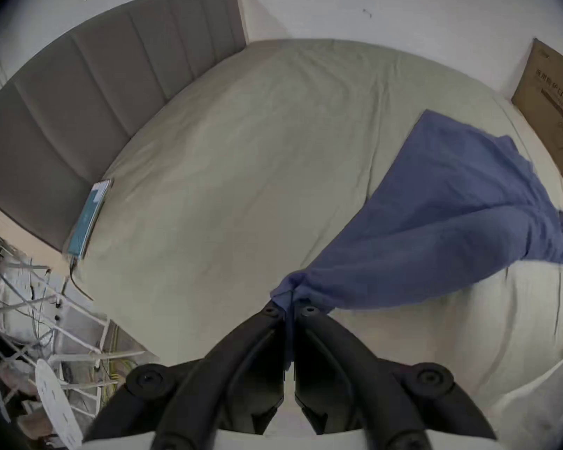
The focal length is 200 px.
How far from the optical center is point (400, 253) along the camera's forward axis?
16.9 cm

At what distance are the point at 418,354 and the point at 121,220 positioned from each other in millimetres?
421

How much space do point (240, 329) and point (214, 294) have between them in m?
0.124

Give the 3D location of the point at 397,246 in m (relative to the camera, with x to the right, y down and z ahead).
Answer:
(0.115, 0.023, 0.175)

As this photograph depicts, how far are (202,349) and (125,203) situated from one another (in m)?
0.259

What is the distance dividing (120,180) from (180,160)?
148 mm

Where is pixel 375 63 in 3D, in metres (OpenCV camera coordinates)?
(0.295, -0.513, 0.442)

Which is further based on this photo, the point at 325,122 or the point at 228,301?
the point at 325,122

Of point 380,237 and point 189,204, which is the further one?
point 189,204

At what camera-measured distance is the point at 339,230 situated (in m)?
0.206

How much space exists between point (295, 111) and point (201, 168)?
19.2cm

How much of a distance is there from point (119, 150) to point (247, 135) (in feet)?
1.135

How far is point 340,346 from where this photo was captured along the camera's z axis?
0.063m

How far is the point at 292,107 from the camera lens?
1.069 feet

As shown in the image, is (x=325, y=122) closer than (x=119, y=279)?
No

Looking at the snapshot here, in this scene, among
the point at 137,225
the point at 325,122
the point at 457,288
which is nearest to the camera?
the point at 457,288

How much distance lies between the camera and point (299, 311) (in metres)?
0.090

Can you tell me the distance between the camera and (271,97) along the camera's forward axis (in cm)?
35.3

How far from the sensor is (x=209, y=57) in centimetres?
51.9

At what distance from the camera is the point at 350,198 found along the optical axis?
222 mm

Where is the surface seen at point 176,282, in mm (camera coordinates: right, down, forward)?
(-117, 64, 198)

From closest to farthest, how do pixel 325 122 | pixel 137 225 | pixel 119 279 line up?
pixel 119 279 → pixel 137 225 → pixel 325 122

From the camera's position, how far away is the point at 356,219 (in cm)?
20.8
